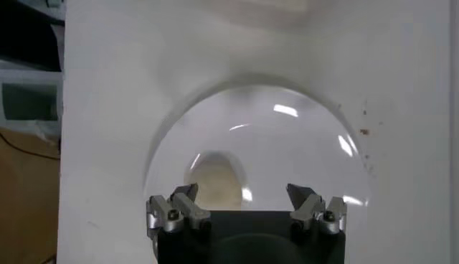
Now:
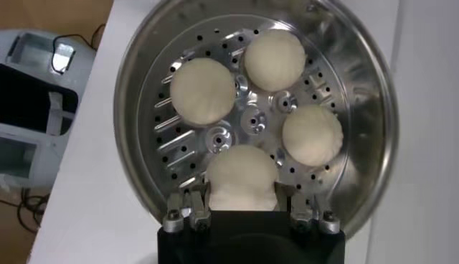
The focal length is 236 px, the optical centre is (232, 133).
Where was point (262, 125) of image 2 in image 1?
out of view
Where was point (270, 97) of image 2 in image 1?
out of view
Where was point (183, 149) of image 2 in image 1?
out of view
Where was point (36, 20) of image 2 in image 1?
out of view
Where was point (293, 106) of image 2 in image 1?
out of view
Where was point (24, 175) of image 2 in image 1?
[53, 119]
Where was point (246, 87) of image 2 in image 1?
out of view
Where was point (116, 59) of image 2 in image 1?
out of view
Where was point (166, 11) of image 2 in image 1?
out of view
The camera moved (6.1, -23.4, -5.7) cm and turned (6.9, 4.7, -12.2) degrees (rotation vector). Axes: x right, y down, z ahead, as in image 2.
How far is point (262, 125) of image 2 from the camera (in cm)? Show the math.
Match in image 1: out of view, so can't triangulate
Depth ≈ 29.7 cm
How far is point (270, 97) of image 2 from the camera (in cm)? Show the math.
Match in image 1: out of view, so can't triangulate
Depth ≈ 30.2 cm
